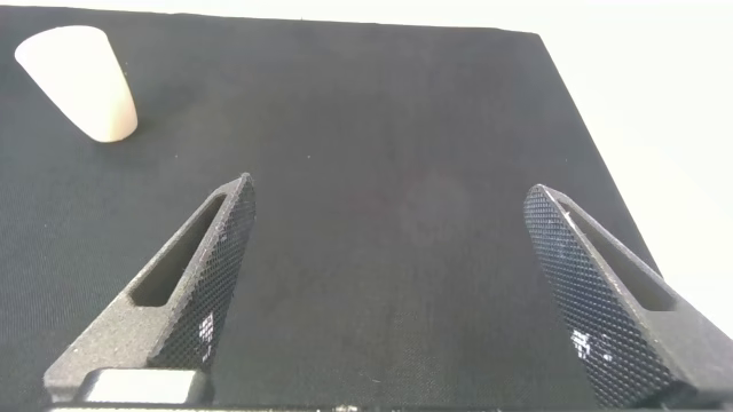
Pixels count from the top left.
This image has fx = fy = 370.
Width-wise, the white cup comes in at 7.7 cm.
